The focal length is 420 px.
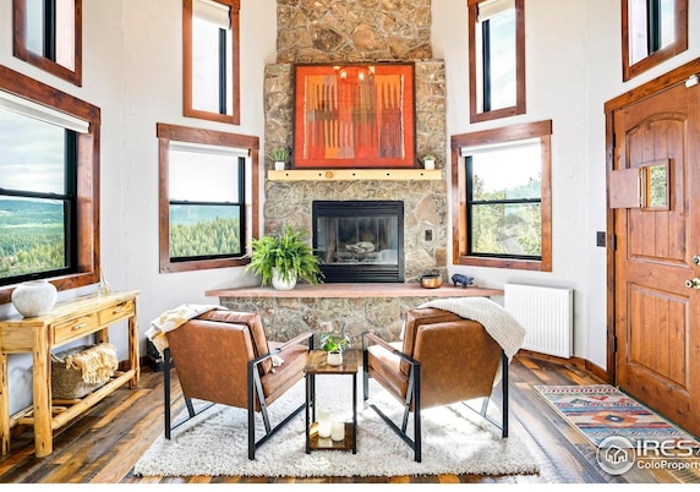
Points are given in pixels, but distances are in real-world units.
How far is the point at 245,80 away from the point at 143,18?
1.13 m

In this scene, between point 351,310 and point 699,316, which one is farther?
point 351,310

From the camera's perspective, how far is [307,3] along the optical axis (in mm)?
4969

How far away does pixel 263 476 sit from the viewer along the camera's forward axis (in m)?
2.30

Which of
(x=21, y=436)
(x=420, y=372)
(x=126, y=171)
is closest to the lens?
(x=420, y=372)

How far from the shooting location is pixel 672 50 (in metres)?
2.73

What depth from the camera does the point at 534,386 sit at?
3572 mm

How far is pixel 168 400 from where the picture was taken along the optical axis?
2.69 meters

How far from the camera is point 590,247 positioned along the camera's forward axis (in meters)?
3.83

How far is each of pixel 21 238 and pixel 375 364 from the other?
2664 mm

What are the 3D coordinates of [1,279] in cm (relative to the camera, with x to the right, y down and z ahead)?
(-232, 22, 283)

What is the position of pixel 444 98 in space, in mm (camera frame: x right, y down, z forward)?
(1110, -1727, 4857)

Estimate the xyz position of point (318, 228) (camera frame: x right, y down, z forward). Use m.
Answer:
(-0.37, -0.22, 5.02)

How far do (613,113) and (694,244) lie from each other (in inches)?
53.9

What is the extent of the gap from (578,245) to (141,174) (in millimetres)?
4246

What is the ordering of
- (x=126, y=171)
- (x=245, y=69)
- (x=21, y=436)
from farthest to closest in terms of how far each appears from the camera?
1. (x=245, y=69)
2. (x=126, y=171)
3. (x=21, y=436)

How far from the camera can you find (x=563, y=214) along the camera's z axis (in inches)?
160

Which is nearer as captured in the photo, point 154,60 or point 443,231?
point 154,60

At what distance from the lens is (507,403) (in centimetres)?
261

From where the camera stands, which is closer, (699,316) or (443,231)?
(699,316)

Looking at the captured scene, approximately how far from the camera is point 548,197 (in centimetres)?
416

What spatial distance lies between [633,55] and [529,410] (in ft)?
9.30

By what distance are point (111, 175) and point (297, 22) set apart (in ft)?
9.19
